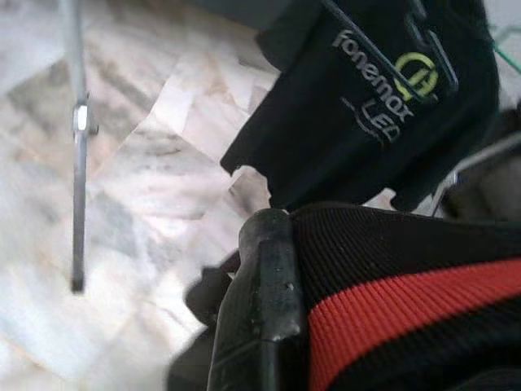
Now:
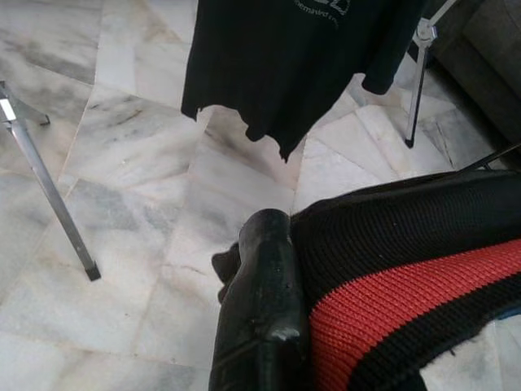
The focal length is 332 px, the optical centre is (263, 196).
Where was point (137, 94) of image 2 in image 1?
[182, 135]
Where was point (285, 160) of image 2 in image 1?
hidden
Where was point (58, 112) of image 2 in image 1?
[108, 126]
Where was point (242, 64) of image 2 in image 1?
[289, 147]
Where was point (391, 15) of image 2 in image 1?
[431, 157]
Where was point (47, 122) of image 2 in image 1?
[96, 131]
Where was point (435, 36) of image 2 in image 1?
[455, 181]
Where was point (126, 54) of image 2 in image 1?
[185, 99]
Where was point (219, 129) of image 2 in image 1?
[242, 191]
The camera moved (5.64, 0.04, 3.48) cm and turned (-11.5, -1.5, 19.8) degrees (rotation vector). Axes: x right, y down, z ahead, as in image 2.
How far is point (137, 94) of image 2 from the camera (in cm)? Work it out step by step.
In image 1: (182, 135)
Lens distortion: small
Without the rotation = (182, 135) rotated by (11.5, 1.5, -19.8) degrees = (159, 96)
Disparity in x = 159 − 137 = 22 px
Pixels from centre = 159 − 263 = -104 px
Depth = (focal length × move right − pixels from centre × move ahead) / disparity = (332 × 5.64 − (-104) × 3.48) / 22 = (1872.48 − (-361.92)) / 22 = 2234.4 / 22 = 101.6 cm
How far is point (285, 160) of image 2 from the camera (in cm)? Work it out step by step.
In image 1: hidden, so can't triangulate
Depth ≈ 90.4 cm
